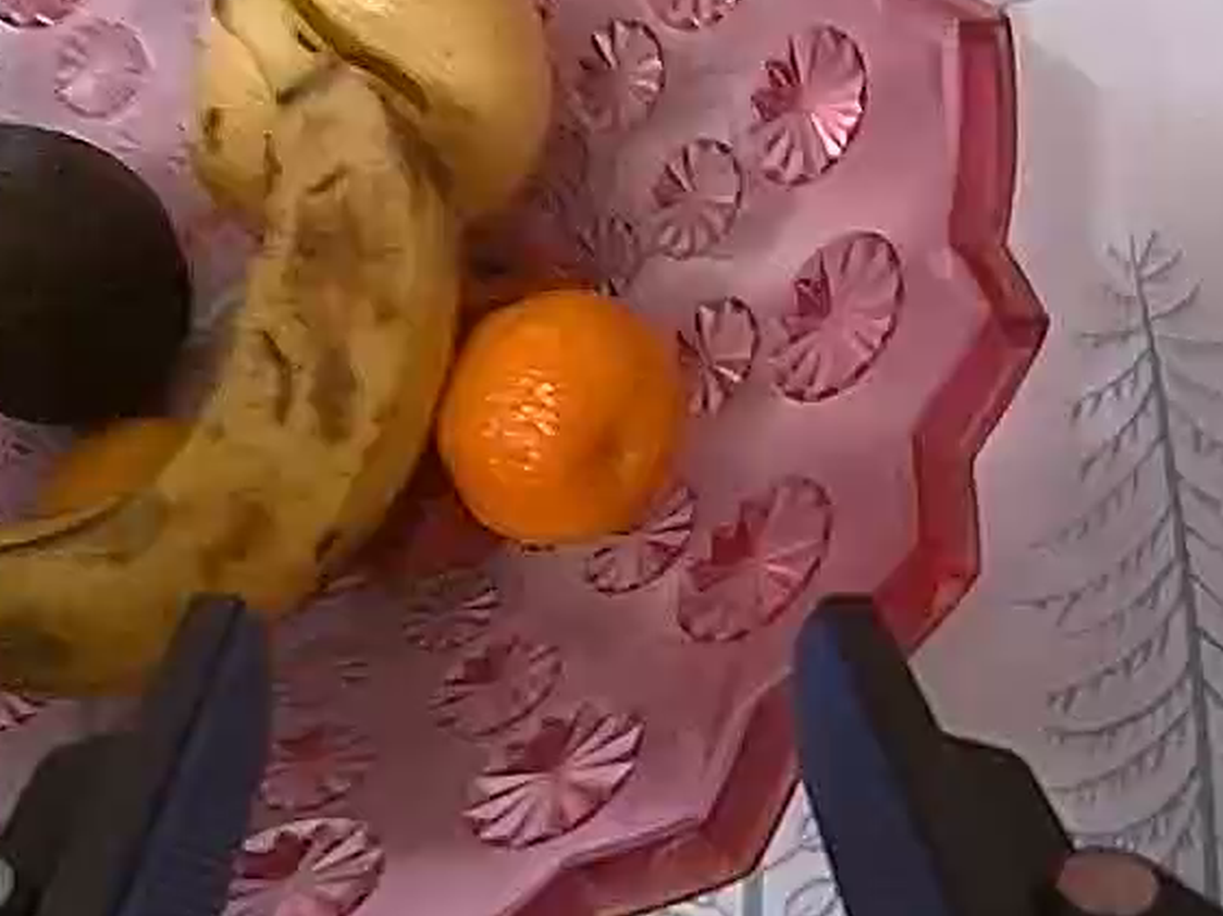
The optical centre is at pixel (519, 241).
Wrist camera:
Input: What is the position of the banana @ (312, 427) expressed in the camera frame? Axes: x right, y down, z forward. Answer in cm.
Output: [-3.2, 2.2, 19.4]
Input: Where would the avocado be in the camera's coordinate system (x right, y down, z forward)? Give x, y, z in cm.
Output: [-9.2, -0.2, 23.7]
